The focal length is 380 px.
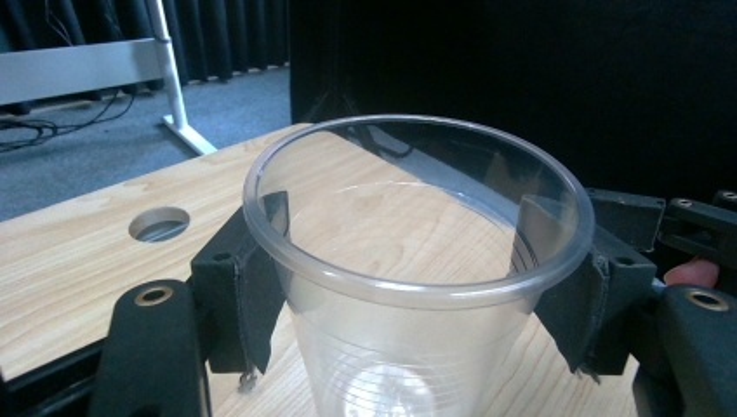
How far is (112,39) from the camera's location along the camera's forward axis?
1724 mm

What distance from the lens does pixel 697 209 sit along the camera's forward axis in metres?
0.16

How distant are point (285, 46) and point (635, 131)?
2.12 meters

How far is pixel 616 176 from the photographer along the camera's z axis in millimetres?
959

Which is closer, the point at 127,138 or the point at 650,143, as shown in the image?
the point at 650,143

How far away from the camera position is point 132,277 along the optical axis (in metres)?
0.29

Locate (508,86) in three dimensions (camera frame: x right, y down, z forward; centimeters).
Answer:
(39.7, -35.0, 107.0)

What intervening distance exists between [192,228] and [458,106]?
1027 millimetres

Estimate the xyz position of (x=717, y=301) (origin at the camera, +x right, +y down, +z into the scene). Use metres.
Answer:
(0.058, 0.015, 0.062)

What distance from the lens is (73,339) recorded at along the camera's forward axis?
0.804 feet

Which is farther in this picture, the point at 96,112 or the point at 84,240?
the point at 96,112

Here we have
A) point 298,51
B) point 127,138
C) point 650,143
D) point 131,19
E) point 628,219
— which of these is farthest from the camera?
point 131,19

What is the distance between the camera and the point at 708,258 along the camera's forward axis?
15.7cm

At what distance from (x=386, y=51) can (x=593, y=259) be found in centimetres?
136.7

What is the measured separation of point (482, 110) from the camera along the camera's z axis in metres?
1.15

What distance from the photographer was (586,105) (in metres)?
0.95

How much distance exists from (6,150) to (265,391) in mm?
1823
